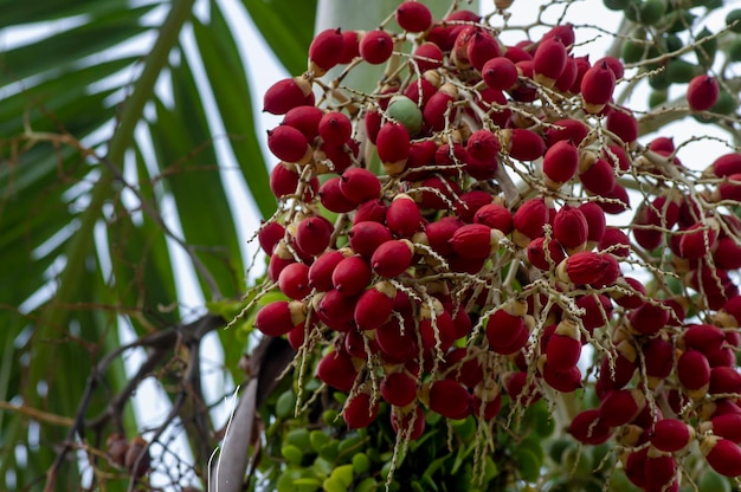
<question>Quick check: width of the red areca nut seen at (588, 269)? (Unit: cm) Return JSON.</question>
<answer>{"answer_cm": 1.7}</answer>
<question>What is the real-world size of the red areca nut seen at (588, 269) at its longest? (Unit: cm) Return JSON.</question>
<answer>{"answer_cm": 3.2}</answer>
